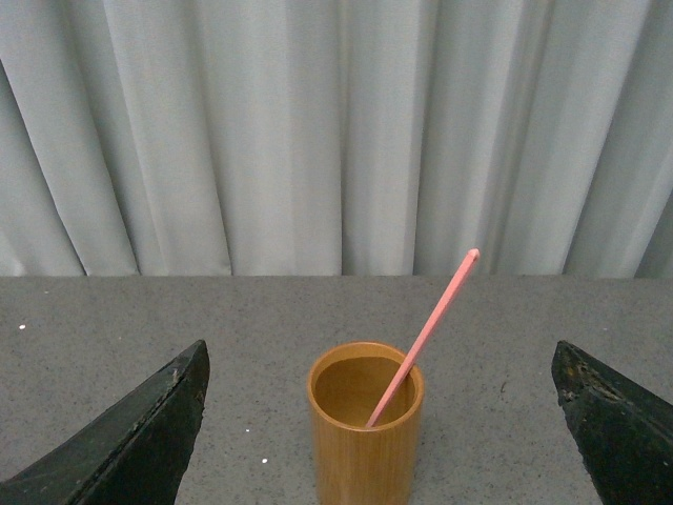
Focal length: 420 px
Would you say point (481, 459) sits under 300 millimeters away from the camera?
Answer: nope
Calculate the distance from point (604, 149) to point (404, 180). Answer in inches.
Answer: 11.6 inches
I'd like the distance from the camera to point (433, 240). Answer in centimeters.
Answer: 66.4 centimeters
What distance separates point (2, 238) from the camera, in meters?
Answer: 0.604 meters
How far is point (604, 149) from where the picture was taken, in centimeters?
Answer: 59.2 centimeters
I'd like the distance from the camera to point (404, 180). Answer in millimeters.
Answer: 568 millimeters
